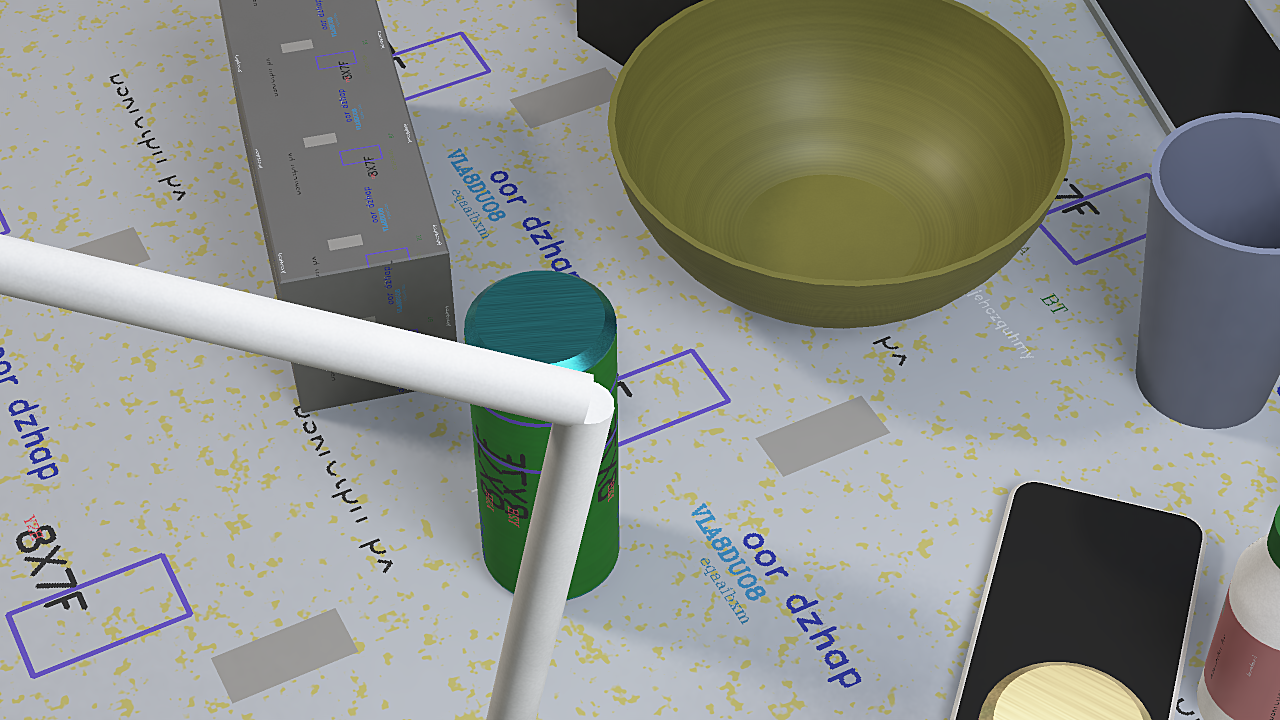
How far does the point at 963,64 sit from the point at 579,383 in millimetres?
579

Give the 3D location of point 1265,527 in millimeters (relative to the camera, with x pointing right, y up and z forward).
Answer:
(246, -66, 901)

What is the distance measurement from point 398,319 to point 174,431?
10.6cm

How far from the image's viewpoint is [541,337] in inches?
30.99

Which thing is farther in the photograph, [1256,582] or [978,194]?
[978,194]

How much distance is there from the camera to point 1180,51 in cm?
108.2

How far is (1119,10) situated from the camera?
1103 millimetres

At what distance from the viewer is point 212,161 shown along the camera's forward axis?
1.044m

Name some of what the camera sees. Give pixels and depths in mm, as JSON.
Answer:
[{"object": "box", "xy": [337, 175], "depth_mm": 924}, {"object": "bowl", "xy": [838, 152], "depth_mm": 1037}]

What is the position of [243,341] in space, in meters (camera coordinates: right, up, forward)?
(-0.080, 0.004, 0.464)

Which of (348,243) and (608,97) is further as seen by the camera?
(608,97)

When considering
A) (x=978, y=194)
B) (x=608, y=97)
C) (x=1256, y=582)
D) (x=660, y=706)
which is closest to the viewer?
(x=1256, y=582)

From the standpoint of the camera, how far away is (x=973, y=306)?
3.222 ft

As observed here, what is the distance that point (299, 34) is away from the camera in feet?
3.226

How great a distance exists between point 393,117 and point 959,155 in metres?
0.253

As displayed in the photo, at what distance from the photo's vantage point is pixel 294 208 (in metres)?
0.911

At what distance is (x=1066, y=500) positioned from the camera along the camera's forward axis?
900 mm

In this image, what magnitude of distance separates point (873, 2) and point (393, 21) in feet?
0.789
